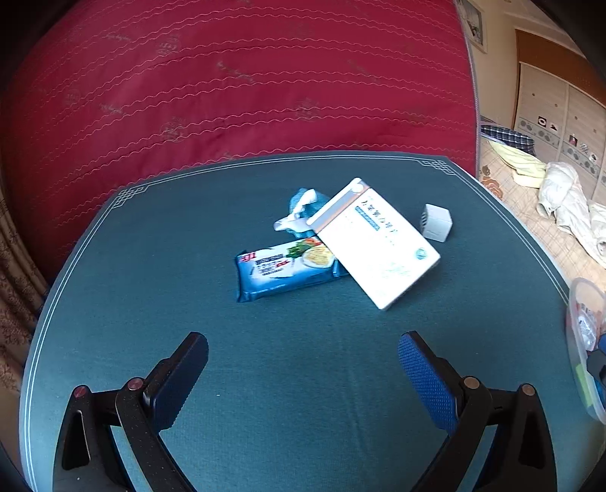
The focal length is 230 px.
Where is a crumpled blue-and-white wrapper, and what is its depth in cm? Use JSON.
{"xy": [303, 207], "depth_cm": 21.5}
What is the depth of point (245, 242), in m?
0.245
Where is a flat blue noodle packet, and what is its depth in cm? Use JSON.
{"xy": [280, 270], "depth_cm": 18.9}
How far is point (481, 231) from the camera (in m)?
0.262
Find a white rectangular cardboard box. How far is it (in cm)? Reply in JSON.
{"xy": [375, 242], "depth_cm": 18.0}
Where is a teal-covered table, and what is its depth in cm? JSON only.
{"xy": [303, 360], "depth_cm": 15.9}
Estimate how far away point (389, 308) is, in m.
0.187
